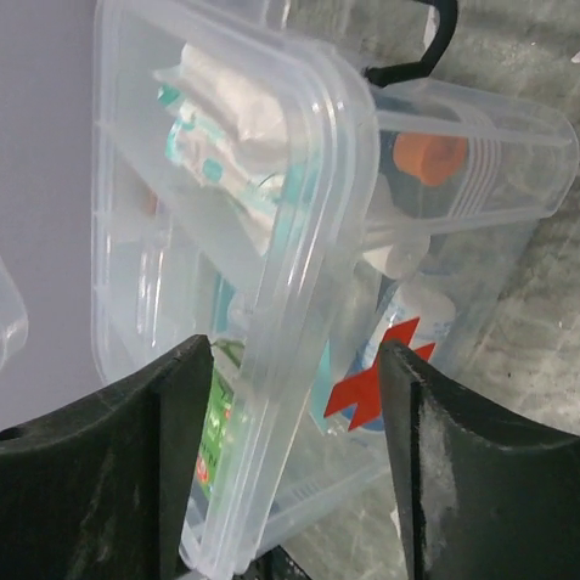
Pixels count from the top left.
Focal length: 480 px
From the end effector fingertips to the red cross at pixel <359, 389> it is 4.6 centimeters.
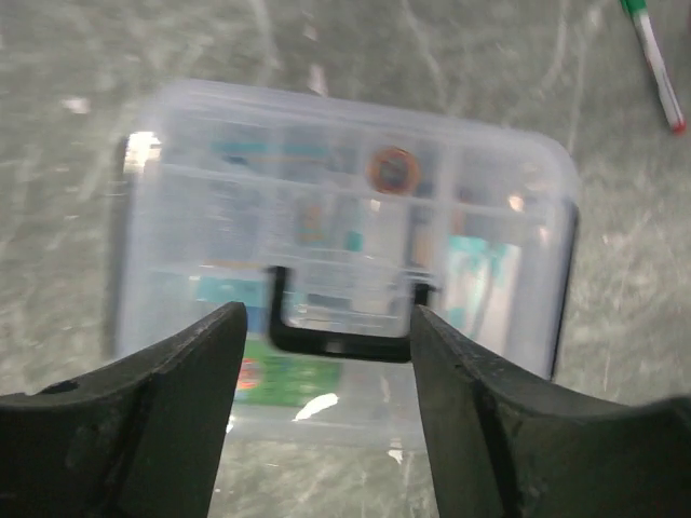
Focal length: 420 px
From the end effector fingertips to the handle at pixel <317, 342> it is 6.0 centimeters.
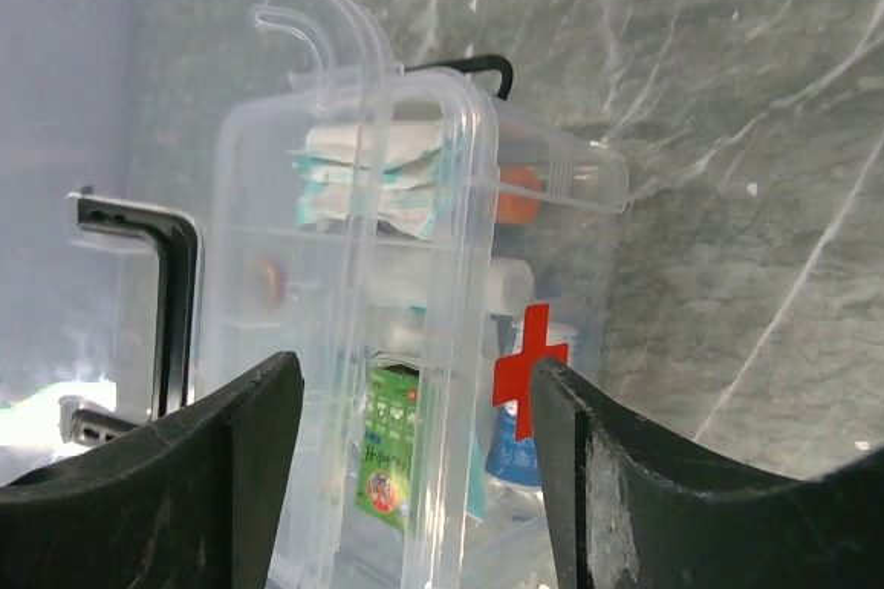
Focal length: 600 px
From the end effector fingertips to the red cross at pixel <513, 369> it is 9.6 centimeters.
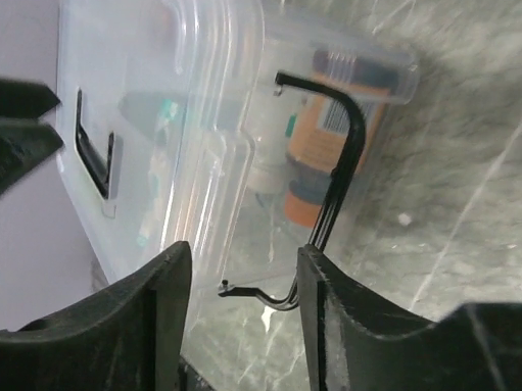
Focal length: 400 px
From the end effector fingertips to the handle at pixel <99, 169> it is 12.4 centimeters.
